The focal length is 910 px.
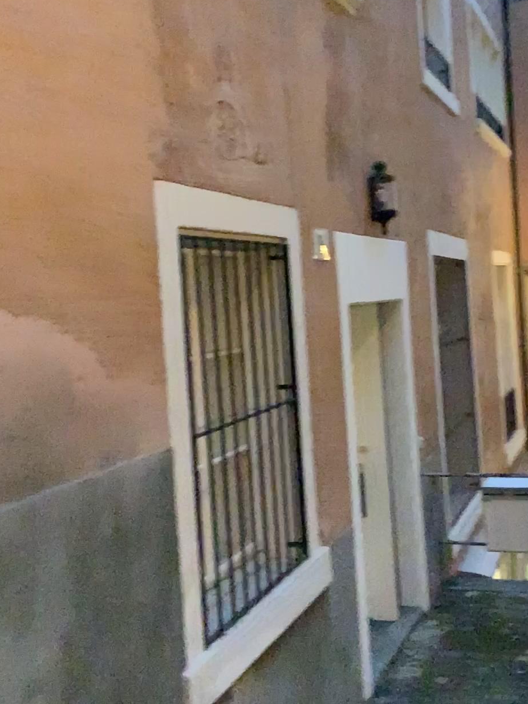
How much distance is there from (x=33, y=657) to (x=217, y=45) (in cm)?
222

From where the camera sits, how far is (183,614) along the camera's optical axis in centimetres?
299

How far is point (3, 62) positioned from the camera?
222 centimetres

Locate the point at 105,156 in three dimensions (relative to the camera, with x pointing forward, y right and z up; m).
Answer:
(2.65, -0.46, 0.57)

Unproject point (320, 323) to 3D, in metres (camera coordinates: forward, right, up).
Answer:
(4.36, 0.27, 0.14)

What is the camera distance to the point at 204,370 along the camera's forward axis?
3.47m

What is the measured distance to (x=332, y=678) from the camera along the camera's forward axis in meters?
4.31

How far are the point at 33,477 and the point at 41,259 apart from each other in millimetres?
546

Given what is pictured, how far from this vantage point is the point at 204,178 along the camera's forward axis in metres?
3.26

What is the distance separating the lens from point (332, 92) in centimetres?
466

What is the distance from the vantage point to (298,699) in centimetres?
386

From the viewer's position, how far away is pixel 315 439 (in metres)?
4.28

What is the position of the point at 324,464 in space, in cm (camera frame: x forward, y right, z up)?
(435, 29, -53)

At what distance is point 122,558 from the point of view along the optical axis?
8.74 ft

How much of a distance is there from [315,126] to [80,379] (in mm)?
2342

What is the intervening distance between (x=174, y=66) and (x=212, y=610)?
1900 mm

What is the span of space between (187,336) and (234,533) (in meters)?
0.81
